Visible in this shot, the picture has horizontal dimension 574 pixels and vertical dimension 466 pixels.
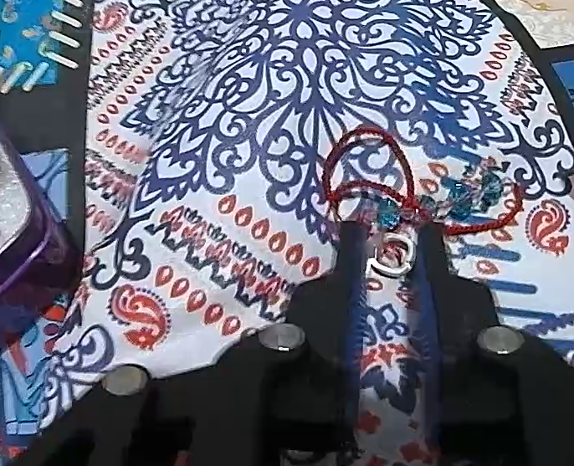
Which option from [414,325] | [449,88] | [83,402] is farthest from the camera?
[449,88]

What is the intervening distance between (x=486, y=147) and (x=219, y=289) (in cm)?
8.1

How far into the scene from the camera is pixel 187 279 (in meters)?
0.118

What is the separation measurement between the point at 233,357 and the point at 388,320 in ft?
0.140

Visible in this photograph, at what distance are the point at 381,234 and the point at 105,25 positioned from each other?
14.5 centimetres

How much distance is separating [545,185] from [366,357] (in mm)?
71

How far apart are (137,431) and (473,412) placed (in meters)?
0.050

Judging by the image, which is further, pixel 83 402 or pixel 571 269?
pixel 571 269

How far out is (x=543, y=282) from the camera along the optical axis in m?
0.115

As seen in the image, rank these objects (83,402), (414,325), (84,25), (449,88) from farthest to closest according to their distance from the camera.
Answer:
(84,25) → (449,88) → (414,325) → (83,402)

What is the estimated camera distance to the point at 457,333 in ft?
0.289

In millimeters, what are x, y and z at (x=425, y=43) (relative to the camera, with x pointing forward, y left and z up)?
(146, -42, 58)

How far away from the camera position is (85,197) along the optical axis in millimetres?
163

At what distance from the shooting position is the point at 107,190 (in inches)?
6.40

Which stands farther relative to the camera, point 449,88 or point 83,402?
point 449,88

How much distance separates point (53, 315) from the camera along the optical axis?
14.5 cm

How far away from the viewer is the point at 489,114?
0.139m

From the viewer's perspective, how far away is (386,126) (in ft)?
0.439

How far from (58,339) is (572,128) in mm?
157

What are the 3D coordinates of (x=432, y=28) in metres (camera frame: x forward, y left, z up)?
(0.152, -0.046, 0.066)

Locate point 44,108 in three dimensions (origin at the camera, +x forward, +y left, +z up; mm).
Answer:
(175, 93, 41)

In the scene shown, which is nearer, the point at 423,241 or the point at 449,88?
the point at 423,241

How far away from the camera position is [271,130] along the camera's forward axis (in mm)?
131
